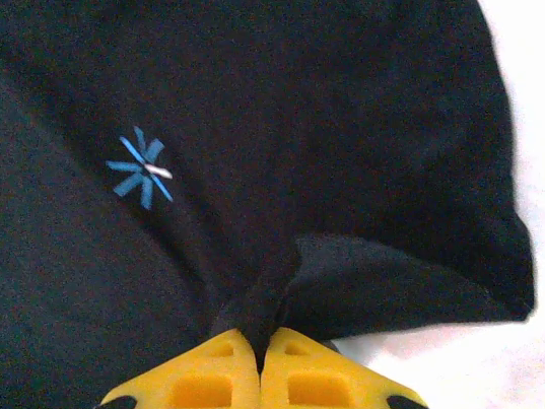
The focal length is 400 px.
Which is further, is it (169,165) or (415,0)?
(169,165)

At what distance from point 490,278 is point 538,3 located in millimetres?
109

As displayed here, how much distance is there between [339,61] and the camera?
186 mm

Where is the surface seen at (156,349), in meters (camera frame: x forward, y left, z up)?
(0.293, 0.086, -0.108)

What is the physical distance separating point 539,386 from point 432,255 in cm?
7.0

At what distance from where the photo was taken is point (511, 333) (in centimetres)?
17.8

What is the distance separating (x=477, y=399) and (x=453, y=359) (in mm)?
21

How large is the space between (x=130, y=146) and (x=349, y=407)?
24.0 centimetres

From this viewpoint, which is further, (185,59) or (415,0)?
(185,59)

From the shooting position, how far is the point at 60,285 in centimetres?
32.1

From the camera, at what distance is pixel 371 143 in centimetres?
18.9

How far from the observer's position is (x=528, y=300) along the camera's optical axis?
0.17 meters

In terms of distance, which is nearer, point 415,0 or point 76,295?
point 415,0

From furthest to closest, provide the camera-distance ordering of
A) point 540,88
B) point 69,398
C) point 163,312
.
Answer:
point 69,398 > point 163,312 > point 540,88

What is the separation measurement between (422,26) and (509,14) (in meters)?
0.03

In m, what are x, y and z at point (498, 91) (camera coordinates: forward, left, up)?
(0.161, -0.090, 0.045)

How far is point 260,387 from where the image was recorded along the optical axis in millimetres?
66

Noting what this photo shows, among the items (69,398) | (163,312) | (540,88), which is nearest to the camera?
(540,88)

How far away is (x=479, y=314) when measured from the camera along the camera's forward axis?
171 mm

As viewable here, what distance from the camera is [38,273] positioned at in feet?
1.08

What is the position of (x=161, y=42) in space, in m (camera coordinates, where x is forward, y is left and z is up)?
(0.232, 0.066, 0.096)

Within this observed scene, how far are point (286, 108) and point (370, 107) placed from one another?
0.04 m

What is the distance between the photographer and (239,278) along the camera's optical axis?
244 mm
